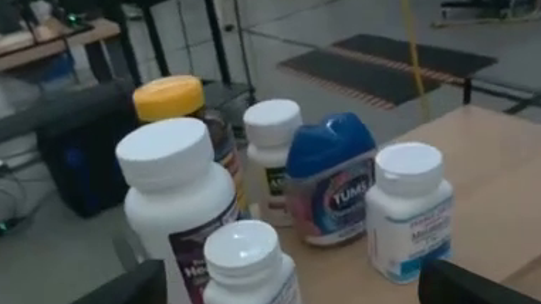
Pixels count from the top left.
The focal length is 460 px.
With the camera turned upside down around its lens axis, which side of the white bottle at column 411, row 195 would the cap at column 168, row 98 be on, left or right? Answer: Right
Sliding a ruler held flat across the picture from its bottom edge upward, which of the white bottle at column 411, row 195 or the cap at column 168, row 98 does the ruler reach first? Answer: The white bottle
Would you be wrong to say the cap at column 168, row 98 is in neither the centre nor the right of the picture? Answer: No
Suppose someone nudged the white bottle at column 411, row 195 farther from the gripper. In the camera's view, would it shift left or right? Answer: Right
